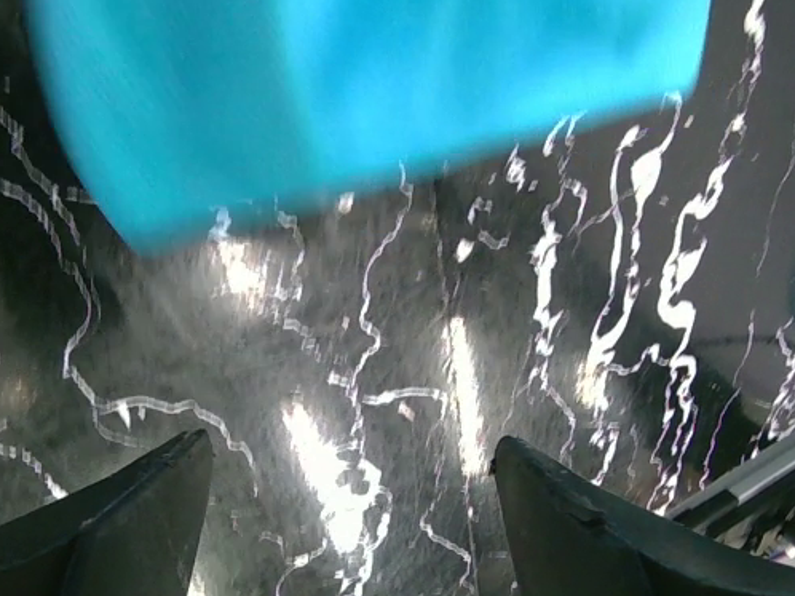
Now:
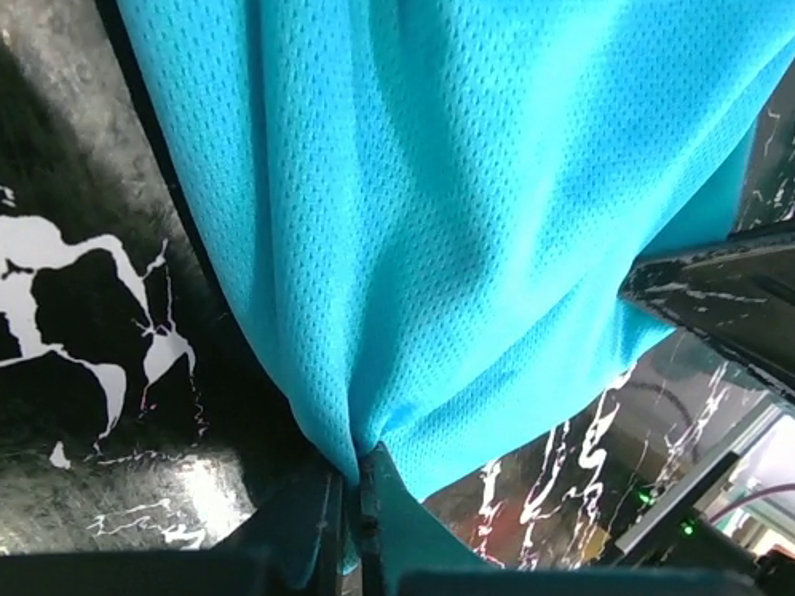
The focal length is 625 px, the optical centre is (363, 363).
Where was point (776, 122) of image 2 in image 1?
out of view
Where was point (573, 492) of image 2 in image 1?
[656, 354]
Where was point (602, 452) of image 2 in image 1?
[689, 310]
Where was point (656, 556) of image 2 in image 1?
[781, 513]
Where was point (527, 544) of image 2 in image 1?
[601, 402]
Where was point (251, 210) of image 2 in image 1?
out of view
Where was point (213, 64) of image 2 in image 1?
out of view
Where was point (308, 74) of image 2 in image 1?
out of view
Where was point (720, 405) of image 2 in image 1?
out of view
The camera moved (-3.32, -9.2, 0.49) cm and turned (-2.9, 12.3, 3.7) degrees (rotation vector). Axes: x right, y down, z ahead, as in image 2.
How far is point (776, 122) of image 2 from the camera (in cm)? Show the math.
Same point in image 1: out of view, so can't triangulate
Depth by eye ≈ 22.6 cm
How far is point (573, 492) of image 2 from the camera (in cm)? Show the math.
Same point in image 1: (656, 354)
Lens distortion: small
Without the rotation = (656, 354) rotated by (2.9, -12.3, -3.7) degrees = (504, 311)
Disparity in y = 311 − 492 = -181 px
Pixels from centre = 311 − 363 = -52 px
Depth = (focal length × move down − pixels from centre × move ahead) / disparity = (625 × (-9.2) − (-52) × 0.49) / (-181) = (-5750 − (-25.48)) / (-181) = -5724.52 / (-181) = 31.6 cm
